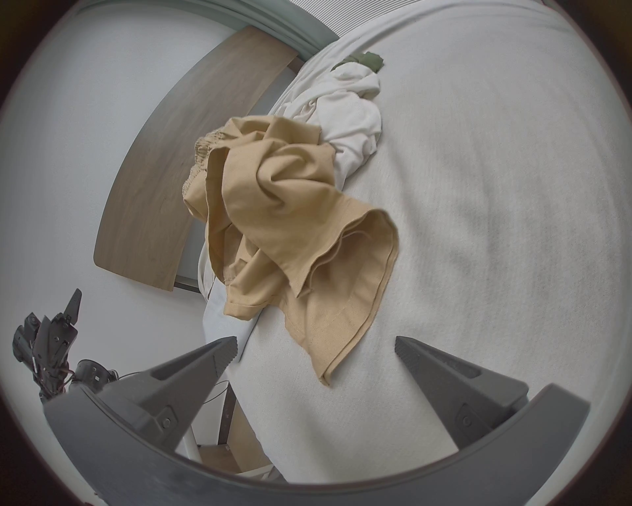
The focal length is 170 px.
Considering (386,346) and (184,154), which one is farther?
(184,154)

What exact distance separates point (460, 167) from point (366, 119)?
0.343 ft

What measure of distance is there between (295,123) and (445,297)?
0.611ft

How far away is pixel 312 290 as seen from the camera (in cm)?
12.6

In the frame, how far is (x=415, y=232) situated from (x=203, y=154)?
0.860 ft

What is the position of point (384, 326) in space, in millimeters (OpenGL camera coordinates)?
(44, -46, -98)

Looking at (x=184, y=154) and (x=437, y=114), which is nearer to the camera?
(x=437, y=114)

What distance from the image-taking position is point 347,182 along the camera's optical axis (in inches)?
6.44

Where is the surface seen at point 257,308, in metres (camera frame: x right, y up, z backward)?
(-0.059, -0.056, -0.165)

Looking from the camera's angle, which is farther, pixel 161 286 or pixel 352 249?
pixel 161 286

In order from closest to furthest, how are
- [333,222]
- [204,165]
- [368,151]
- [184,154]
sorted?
[333,222], [368,151], [204,165], [184,154]

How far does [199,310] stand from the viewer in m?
0.727

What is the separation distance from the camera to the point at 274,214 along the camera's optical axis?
4.75 inches

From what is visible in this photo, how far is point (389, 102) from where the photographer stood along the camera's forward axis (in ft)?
0.479

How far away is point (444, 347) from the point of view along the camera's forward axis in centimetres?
7.0

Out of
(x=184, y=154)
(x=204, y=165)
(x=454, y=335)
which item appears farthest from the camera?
(x=184, y=154)

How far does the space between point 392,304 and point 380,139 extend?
0.154 m

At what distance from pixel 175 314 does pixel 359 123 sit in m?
0.972

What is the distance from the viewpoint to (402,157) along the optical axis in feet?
0.404

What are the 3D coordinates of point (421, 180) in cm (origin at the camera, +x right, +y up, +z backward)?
(7.8, 5.3, -10.7)

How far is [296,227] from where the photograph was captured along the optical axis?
130 mm

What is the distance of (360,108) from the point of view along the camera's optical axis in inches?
5.78

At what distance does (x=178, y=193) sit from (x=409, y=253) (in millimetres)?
790
